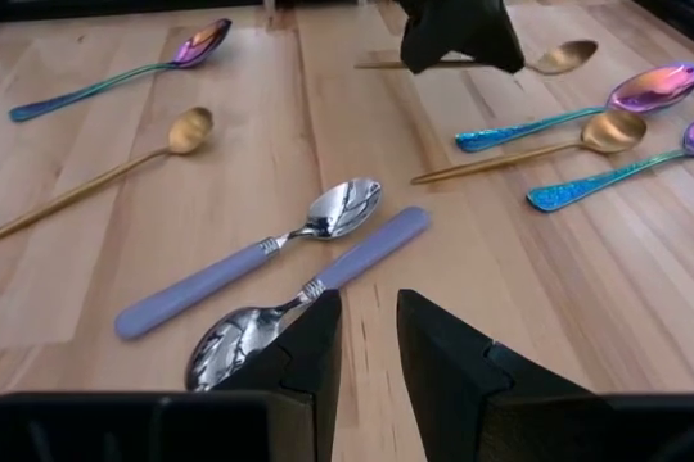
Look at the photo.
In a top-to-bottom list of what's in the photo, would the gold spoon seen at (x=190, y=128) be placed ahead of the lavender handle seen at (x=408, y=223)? yes
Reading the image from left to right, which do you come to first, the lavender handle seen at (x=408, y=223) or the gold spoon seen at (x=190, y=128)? the gold spoon
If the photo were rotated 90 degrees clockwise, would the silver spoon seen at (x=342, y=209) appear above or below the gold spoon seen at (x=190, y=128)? below
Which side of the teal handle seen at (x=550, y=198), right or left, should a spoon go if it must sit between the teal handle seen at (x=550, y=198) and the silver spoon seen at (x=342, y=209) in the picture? left
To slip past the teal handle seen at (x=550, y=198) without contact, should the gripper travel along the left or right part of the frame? left
